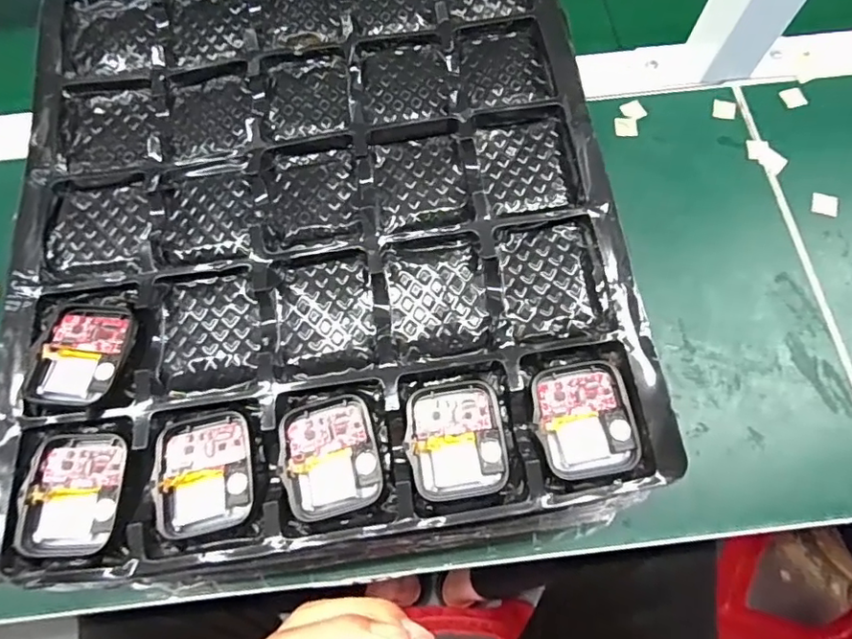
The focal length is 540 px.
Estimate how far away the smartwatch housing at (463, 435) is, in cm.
21.2
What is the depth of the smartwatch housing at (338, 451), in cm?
21.2
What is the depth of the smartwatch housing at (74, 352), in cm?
22.6
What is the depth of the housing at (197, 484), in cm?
21.0
